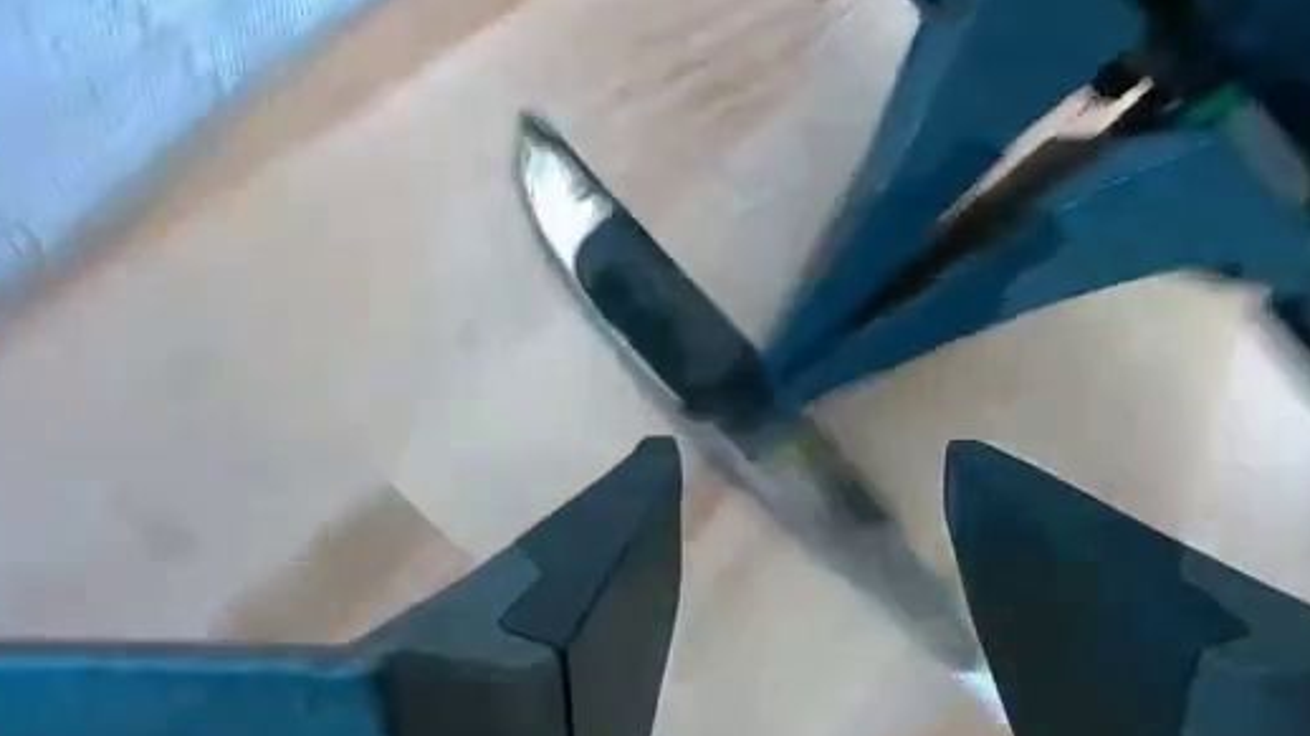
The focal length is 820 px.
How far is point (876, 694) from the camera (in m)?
0.153
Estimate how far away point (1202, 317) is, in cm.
22.1
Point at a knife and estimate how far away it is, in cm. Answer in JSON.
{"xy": [696, 365], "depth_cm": 14.8}
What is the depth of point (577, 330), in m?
0.139
